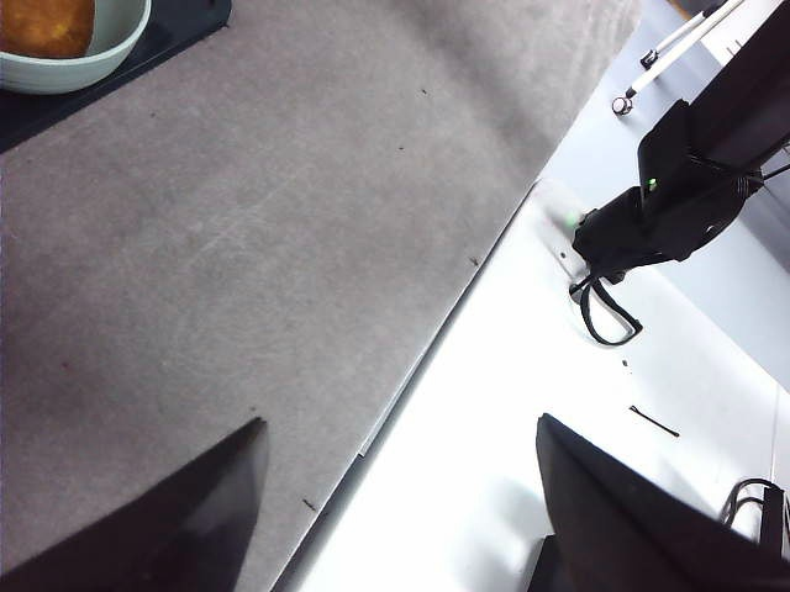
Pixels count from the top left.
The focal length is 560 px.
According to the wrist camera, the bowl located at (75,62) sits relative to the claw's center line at eight centimetres up.
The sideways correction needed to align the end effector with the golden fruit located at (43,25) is nineteen centimetres to the left.
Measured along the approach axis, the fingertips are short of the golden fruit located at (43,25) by twenty-two centimetres.
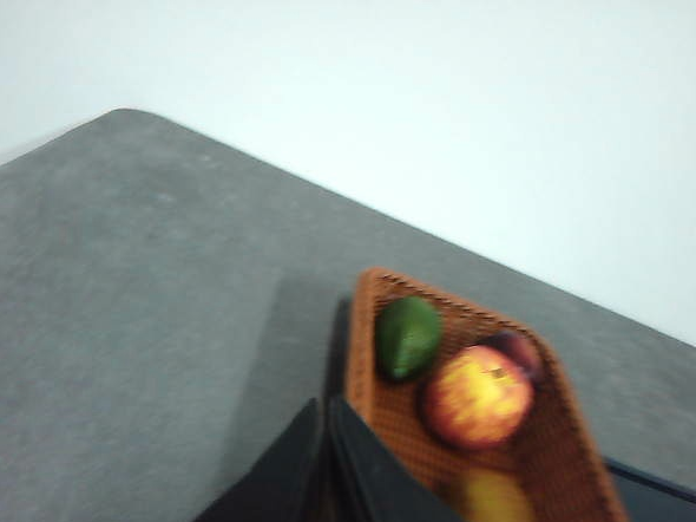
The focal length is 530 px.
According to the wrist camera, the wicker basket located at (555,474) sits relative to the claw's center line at twenty centimetres down.
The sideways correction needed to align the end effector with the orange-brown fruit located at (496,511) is ten centimetres to the right.
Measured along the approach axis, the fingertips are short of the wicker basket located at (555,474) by twenty-one centimetres.
